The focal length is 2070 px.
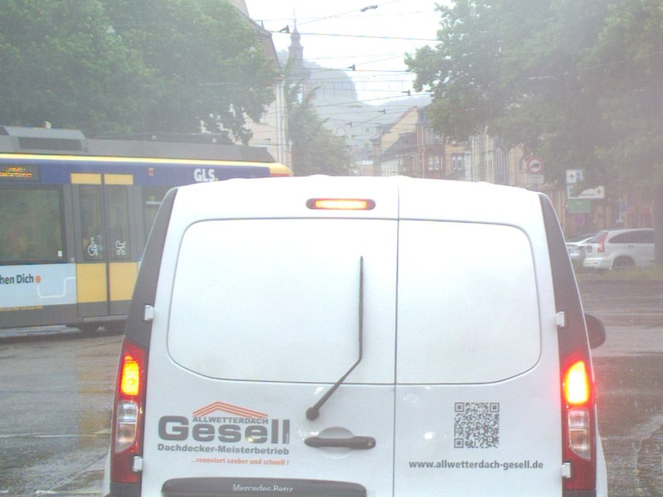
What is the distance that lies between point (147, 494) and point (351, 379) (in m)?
0.79

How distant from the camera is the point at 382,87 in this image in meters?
6.84

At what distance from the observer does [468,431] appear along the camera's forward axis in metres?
6.83

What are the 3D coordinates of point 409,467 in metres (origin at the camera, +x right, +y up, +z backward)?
(0.26, -0.72, -6.82)

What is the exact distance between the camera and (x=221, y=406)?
6.88 meters

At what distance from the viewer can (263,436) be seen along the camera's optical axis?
22.5 ft

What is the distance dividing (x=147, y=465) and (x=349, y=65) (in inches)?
58.5

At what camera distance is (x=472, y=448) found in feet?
22.5

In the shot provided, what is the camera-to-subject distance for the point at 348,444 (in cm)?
687

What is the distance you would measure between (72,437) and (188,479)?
16.0 inches

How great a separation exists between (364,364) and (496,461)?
21.5 inches

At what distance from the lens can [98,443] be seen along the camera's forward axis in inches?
271

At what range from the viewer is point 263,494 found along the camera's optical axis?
6.87m

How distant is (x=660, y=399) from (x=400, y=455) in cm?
88

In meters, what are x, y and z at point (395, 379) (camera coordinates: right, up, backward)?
(0.21, -0.43, -6.82)

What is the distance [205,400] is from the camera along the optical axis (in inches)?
273

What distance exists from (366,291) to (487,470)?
0.71m

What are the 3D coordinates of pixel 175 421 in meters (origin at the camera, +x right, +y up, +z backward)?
(-0.52, -0.57, -6.92)
